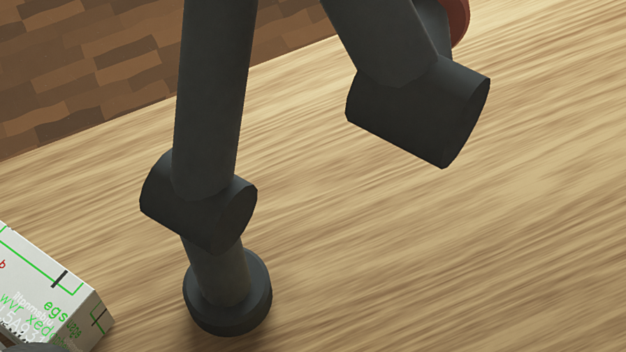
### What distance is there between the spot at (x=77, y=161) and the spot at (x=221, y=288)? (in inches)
about 9.6in

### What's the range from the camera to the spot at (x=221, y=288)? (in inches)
about 30.7in

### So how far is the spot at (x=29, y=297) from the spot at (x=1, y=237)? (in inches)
about 2.5in

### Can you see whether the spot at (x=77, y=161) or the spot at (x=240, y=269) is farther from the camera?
the spot at (x=77, y=161)

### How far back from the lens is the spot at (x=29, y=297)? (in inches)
about 30.9in

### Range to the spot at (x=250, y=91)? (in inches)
about 38.0in

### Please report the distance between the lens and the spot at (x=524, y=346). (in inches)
about 32.4in

